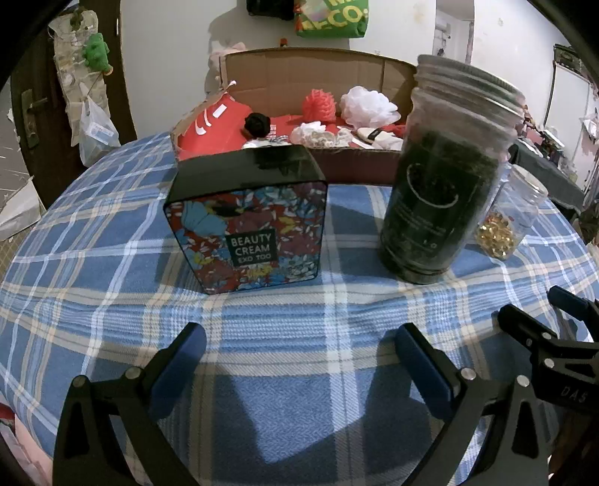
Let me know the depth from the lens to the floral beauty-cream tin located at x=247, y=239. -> 101 mm
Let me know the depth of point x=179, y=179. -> 89 mm
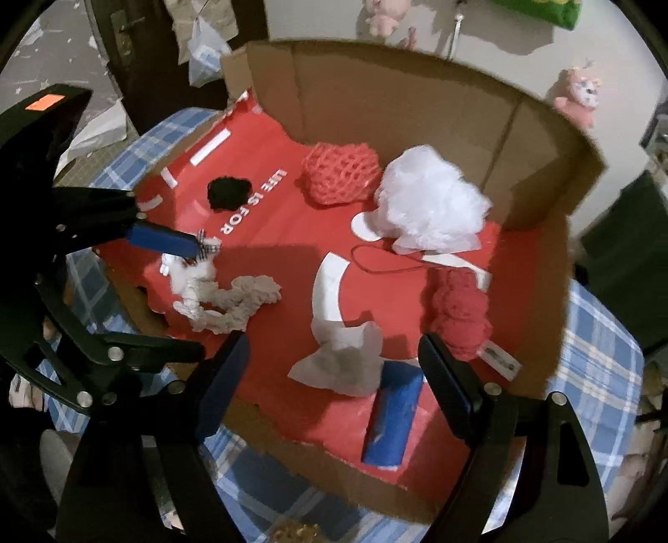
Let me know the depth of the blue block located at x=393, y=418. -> 141 mm
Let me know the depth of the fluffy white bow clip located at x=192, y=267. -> 205 mm
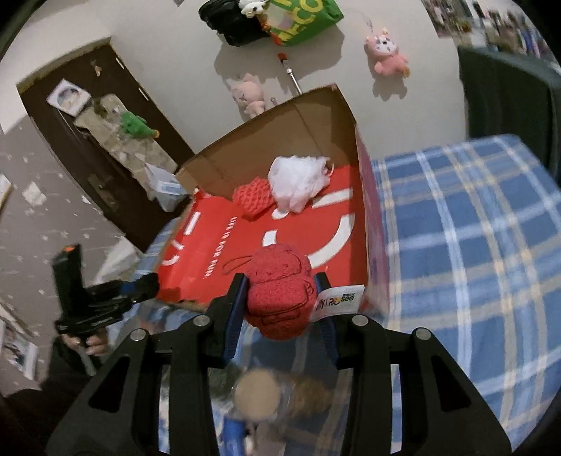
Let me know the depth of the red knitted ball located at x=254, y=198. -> 351 mm
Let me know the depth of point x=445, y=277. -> 151 mm
